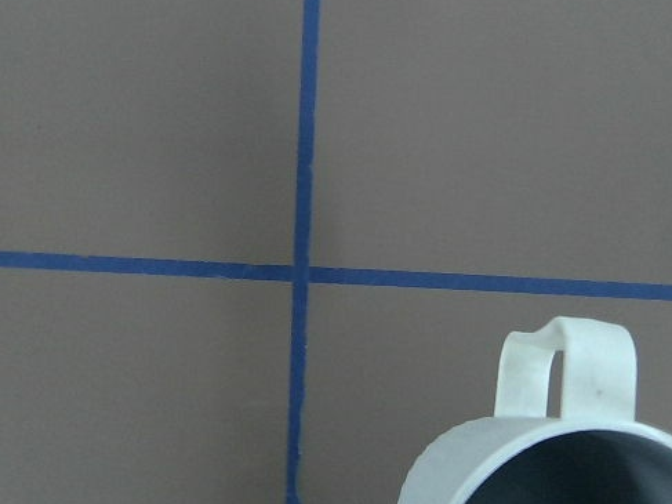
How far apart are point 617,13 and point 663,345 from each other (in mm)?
211

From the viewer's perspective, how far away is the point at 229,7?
399mm

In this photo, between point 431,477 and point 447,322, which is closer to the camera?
point 431,477

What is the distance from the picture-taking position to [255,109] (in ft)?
1.31

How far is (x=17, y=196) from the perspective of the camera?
1.329 ft

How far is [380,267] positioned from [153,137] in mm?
160

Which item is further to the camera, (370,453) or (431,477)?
(370,453)

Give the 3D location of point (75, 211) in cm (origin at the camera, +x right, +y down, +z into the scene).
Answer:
(-15.9, -2.5, 40.4)

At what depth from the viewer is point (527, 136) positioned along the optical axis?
0.40 metres

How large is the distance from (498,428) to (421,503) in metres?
0.03

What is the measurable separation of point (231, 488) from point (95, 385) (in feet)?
0.34

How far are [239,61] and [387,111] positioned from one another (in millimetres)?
96

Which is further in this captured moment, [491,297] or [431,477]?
[491,297]

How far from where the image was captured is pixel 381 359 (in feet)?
1.31

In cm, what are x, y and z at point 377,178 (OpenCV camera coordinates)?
(2.6, -4.5, 39.8)

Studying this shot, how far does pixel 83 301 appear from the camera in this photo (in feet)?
1.33

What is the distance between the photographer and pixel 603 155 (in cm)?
39.3

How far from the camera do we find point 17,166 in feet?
1.33

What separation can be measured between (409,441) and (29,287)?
0.827 ft

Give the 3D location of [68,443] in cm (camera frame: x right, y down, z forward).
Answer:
(-16.4, 11.8, 40.6)

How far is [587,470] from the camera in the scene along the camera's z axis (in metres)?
0.22
